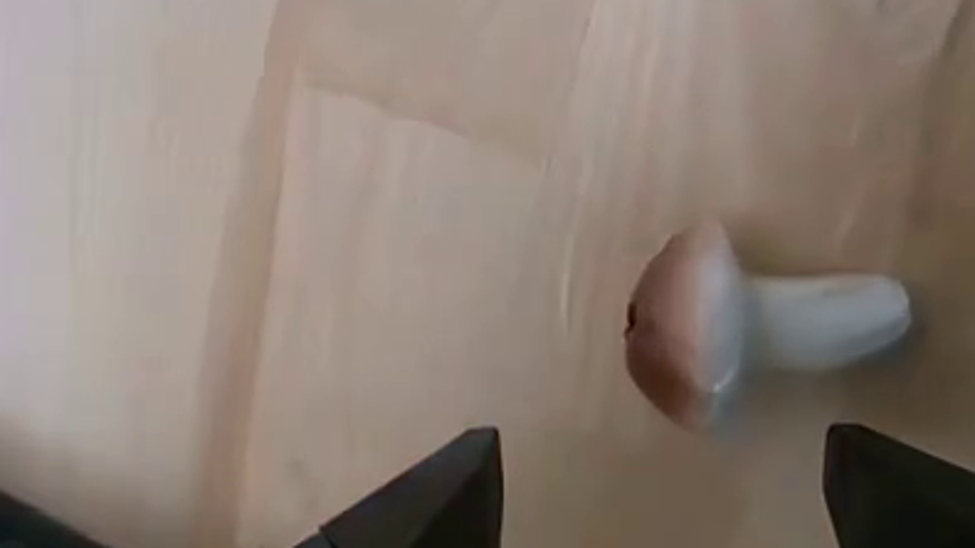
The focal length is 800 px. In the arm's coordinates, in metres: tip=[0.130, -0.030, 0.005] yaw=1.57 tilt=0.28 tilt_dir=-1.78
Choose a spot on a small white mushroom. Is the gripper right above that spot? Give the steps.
Small white mushroom: pixel (741, 334)
Going straight down, the gripper lands at: (685, 412)
Gap right in the picture ≈ 0.009 m
Gap up in the picture ≈ 0.018 m
Picture right, in the arm's axes = (cos(yaw), sin(yaw)) = (cos(1.57), sin(1.57)) = (0.001, 1.000)
Picture up, in the arm's axes = (-sin(yaw), cos(yaw)) = (-1.000, 0.001)
Move = gap right · picture right + gap up · picture up = 0.009 · (0.001, 1.000) + 0.018 · (-1.000, 0.001) = (-0.018, 0.009) m
New position = tip + move = (0.130, -0.030) + (-0.018, 0.009) = (0.112, -0.021) m
Distance to move = √((-0.018)² + 0.009²) = 0.02012 m
Lined up (within 0.02 m)? 0.02012 ≥ 0.02, so no
